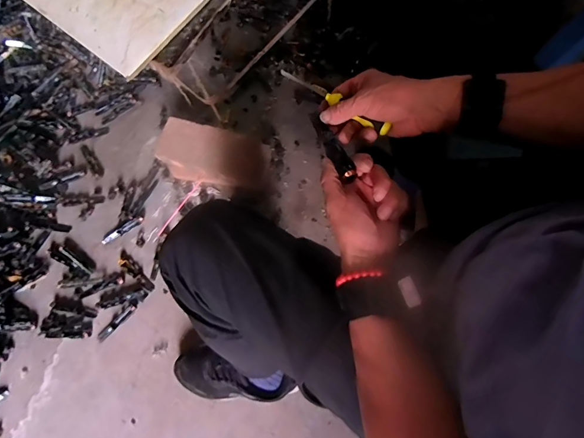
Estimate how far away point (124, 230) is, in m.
0.85
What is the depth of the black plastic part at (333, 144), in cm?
41.2
